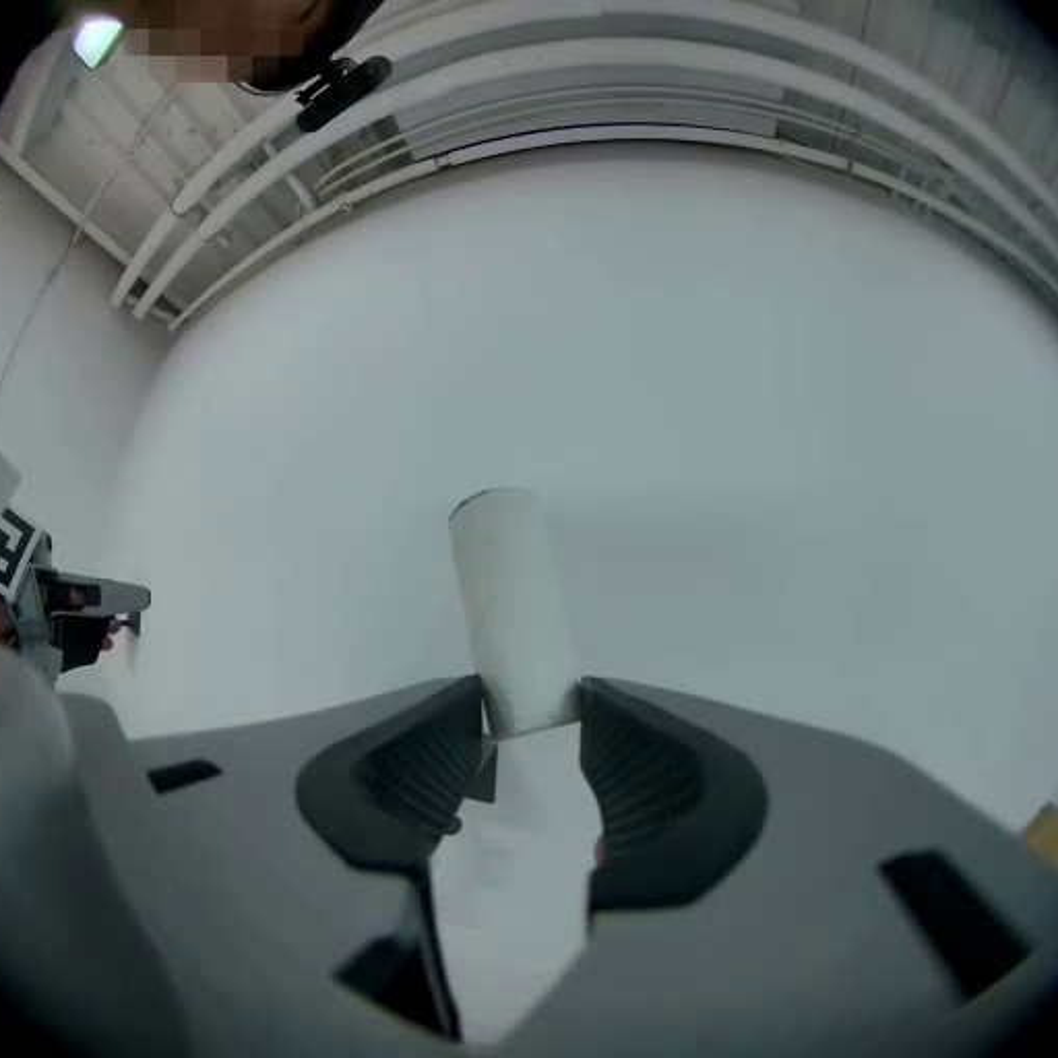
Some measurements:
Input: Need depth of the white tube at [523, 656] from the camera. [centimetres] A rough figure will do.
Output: Around 11 centimetres.
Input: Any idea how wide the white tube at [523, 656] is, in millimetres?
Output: Around 37 millimetres.
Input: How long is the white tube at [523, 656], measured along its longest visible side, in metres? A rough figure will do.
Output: Around 0.09 metres.
